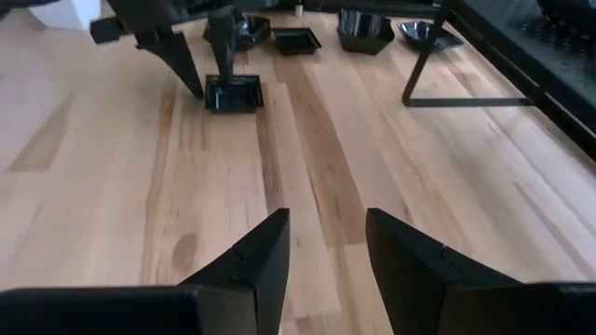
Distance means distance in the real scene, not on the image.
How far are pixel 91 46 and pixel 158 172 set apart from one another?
24.1 centimetres

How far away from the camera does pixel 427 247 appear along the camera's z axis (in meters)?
0.074

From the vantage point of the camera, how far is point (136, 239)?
230mm

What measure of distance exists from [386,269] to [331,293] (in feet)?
0.495

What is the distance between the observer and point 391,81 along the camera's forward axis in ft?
1.405

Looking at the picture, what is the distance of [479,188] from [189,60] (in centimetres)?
33.8

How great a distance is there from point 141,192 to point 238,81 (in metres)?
0.167

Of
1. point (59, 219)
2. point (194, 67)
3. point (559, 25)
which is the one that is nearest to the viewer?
point (59, 219)

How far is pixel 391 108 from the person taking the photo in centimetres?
38.5

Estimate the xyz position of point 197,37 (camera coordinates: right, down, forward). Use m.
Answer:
(-0.153, -0.187, 0.434)

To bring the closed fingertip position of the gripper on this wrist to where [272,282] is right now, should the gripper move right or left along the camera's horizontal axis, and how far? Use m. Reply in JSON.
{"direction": "left", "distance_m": 0.018}

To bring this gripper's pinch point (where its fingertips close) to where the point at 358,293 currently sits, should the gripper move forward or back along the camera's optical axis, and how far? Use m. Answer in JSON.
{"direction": "forward", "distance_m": 0.117}

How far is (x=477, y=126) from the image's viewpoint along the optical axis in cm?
38.5

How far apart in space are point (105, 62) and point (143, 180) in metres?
0.200

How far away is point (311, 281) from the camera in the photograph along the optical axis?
227 millimetres

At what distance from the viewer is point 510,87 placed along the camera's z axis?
0.460 meters

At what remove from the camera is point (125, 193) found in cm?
25.5

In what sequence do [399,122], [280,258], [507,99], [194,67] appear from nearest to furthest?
[280,258]
[194,67]
[399,122]
[507,99]

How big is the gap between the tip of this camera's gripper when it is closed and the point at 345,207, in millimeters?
170

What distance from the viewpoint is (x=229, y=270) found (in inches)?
2.49

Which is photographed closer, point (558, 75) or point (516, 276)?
point (558, 75)

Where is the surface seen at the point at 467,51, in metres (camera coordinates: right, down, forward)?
(0.283, -0.201, 0.521)

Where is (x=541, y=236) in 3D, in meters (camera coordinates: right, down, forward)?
(0.224, 0.065, 0.283)

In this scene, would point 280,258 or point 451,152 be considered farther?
point 451,152

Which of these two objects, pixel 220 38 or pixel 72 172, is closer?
pixel 72 172

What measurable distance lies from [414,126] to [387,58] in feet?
0.510

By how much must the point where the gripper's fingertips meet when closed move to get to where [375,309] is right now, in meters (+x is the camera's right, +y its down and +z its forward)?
(0.042, 0.085, 0.111)
